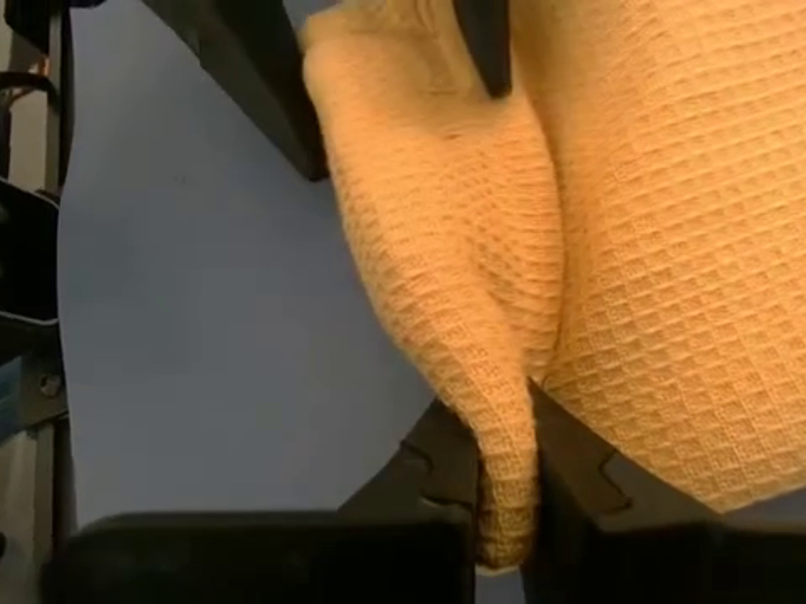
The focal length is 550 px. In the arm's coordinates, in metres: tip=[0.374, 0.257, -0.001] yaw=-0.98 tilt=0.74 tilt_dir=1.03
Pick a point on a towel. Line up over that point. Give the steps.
Towel: pixel (499, 440)
Where the gripper would land: (497, 396)
Error right in the image ~ 0.007 m
Error up in the image ~ -0.011 m
Image right, in the arm's axes = (cos(yaw), sin(yaw)) = (cos(-0.98), sin(-0.98)) = (0.557, -0.830)
Image up, in the arm's axes = (-sin(yaw), cos(yaw)) = (0.830, 0.557)
Move = error right * image right + error up * image up = 0.007 * (0.557, -0.830) + (-0.011) * (0.830, 0.557) = (-0.005, -0.012) m
New position = tip + move = (0.374, 0.257) + (-0.005, -0.012) = (0.369, 0.245) m
Distance to move = sqrt((-0.005)**2 + (-0.012)**2) = 0.013 m
Lined up already (within 0.02 m)? 0.013 < 0.02, so yes
